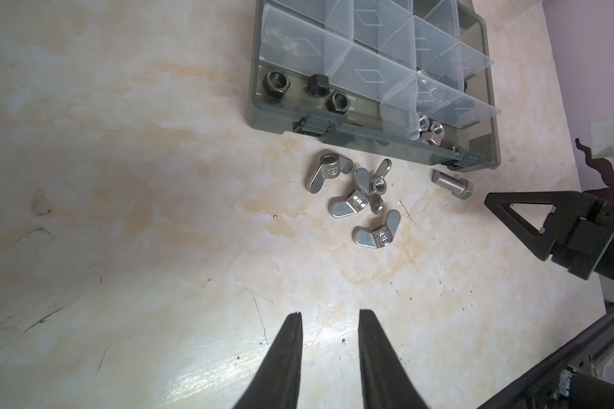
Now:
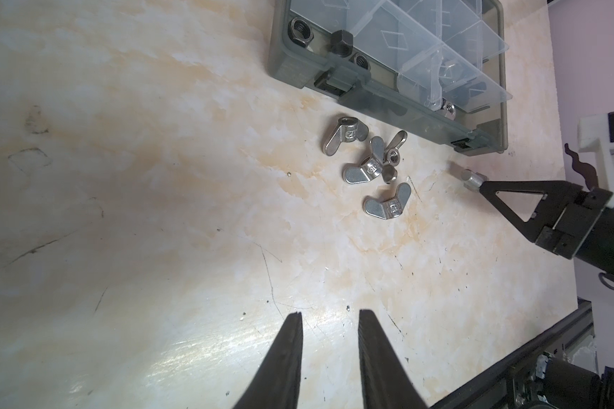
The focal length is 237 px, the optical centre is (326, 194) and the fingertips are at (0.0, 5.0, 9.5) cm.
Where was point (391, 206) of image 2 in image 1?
[381, 235]
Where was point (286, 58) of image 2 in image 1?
[259, 115]
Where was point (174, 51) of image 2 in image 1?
[159, 120]
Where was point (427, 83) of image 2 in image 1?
[407, 111]
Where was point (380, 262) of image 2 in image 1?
[374, 291]
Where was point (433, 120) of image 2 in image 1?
[415, 148]
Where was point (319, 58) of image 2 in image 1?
[289, 112]
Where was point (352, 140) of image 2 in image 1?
[335, 175]
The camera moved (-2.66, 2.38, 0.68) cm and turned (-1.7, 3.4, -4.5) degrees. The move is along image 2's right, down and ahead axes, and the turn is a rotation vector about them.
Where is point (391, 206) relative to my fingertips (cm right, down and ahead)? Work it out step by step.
In image 1: (381, 235)
Lens distortion: small
Without the rotation = (381, 235) rotated by (1.7, -3.4, 4.5) degrees = (363, 231)
Parallax in x = 363 - 391 = -28 px
Pixels from centre = 363 - 326 = 37 px
Depth = (focal length · move right - pixels from centre · move ahead) / parallax = (237 · (-2.66) - 37 · 0.68) / (-28) = (-630.42 - 25.16) / (-28) = -655.58 / (-28) = 23.4 cm
Right of the camera = (x - centre x) · depth / focal length = (391 - 326) · 23.4 / 237 = 6.4 cm
Down from the camera = (y - centre y) · depth / focal length = (206 - 194) · 23.4 / 237 = 1.2 cm
From the fingertips = (right, down, depth) - fingertips = (6.4, 1.2, 23.4) - (0.0, 5.0, 9.5) = (6.4, -3.8, 13.9) cm
Between the fingers? no
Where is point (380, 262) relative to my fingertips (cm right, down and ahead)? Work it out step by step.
In image 1: (374, 291)
Lens distortion: small
Without the rotation = (374, 291) rotated by (1.7, -3.4, 4.5) degrees = (352, 285)
Parallax in x = 352 - 380 = -28 px
Pixels from centre = 352 - 326 = 26 px
Depth = (focal length · move right - pixels from centre · move ahead) / parallax = (237 · (-2.66) - 26 · 0.68) / (-28) = (-630.42 - 17.68) / (-28) = -648.1 / (-28) = 23.1 cm
Right of the camera ≈ 5.3 cm
Down from the camera ≈ 6.2 cm
From the fingertips = (right, down, depth) - fingertips = (5.3, 6.2, 23.1) - (0.0, 5.0, 9.5) = (5.3, 1.2, 13.6) cm
Between the fingers? no
